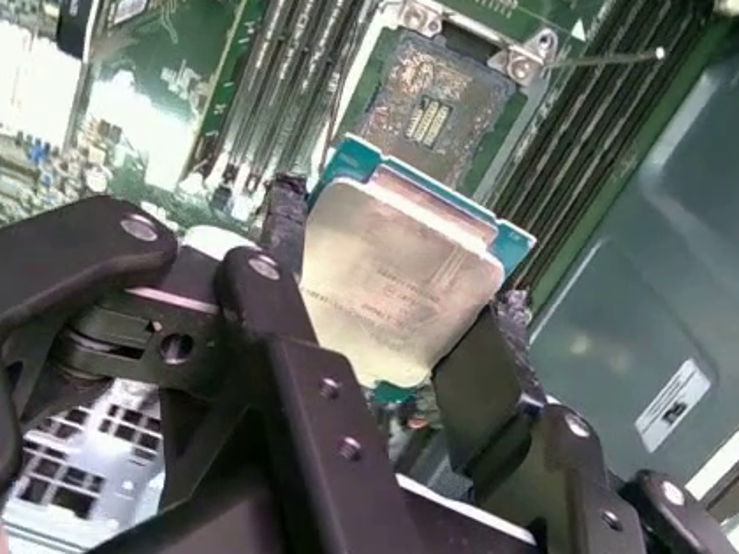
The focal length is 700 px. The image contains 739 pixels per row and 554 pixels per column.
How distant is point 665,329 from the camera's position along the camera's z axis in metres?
0.25

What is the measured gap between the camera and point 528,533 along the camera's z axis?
0.09m

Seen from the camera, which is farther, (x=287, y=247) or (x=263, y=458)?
(x=287, y=247)

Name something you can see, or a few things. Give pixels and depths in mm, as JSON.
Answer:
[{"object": "cpu", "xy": [391, 273], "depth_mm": 144}]

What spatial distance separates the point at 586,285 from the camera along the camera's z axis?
0.31 m

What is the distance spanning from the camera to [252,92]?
0.29m

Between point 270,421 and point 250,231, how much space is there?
0.25m

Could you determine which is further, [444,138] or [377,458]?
[444,138]

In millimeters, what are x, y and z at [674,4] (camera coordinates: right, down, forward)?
(114, -101, 274)

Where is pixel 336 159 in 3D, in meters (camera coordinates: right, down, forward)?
(-0.006, -0.022, 0.136)

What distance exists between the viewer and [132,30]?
0.28m

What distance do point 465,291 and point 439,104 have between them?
0.16 meters

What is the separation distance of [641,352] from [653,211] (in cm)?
6.3

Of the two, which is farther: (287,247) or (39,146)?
(39,146)

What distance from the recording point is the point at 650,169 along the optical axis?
303 mm

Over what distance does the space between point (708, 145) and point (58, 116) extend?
0.26 metres

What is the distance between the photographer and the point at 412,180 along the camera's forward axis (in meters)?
0.14

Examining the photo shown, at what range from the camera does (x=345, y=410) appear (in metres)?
0.08
